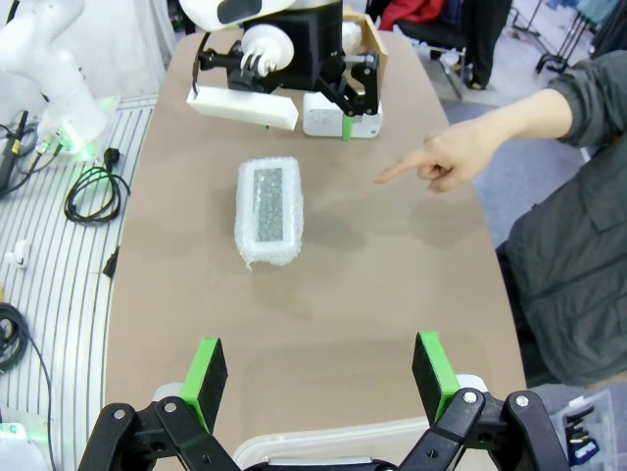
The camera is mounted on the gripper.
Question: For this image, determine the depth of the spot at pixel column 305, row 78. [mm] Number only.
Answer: 258

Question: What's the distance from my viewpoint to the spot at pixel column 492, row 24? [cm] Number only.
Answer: 176.3

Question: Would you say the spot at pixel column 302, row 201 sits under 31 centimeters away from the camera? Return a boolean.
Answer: false

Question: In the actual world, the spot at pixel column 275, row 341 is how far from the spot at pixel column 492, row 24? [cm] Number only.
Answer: 232.0

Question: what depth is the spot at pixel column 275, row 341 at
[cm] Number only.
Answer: 45.2

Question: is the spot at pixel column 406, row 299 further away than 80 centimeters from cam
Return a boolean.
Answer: false

